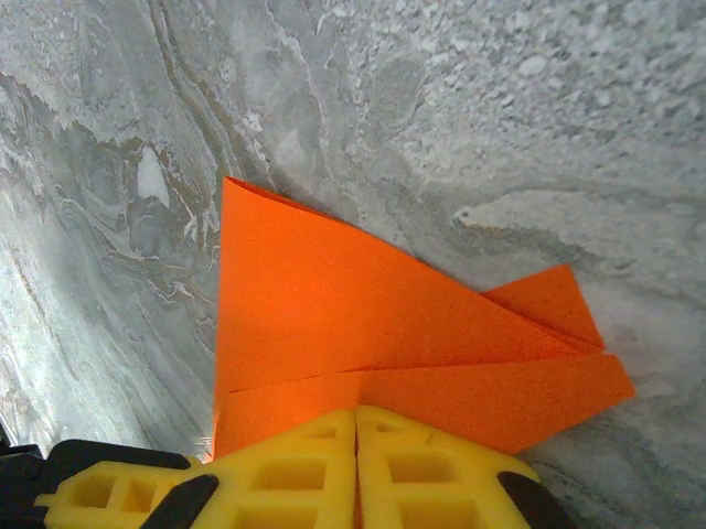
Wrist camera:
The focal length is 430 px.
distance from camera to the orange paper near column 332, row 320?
Approx. 9 cm
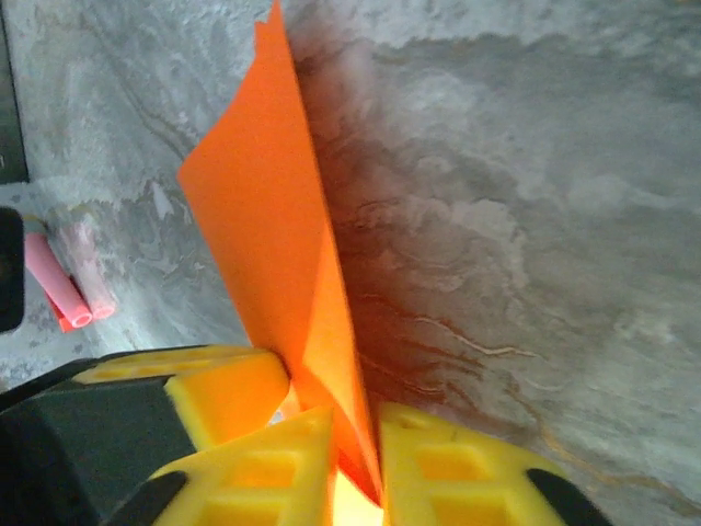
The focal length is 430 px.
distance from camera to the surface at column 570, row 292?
Approx. 7 cm
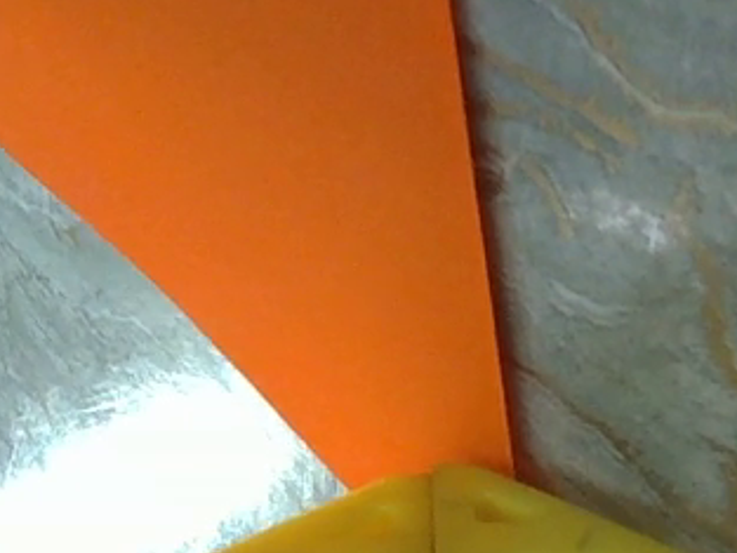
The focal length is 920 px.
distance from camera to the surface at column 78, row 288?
Approx. 18 cm
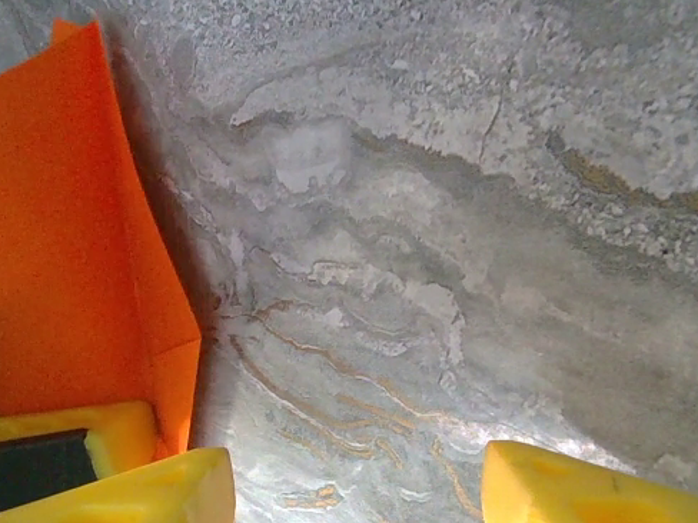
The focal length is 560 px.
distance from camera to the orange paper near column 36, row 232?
Approx. 16 cm
